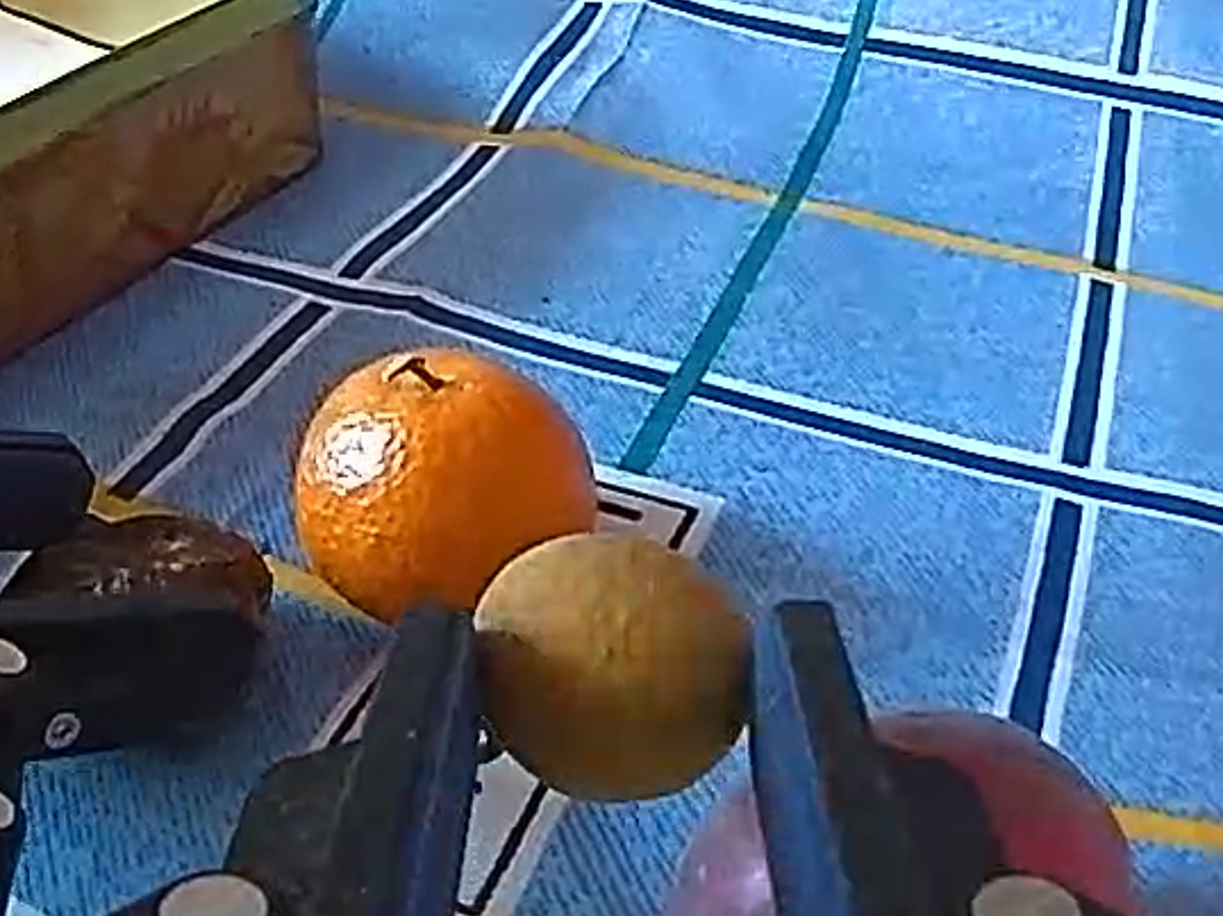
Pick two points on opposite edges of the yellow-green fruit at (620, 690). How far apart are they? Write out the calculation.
Physical size ≈ 2.6 cm
Opposite edges: (597, 529), (637, 801)
Size in pixels = √((637 − 597)² + (801 − 529)²) = 275 px
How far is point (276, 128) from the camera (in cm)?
32.5
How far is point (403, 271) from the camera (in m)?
0.300
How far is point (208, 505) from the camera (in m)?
0.234
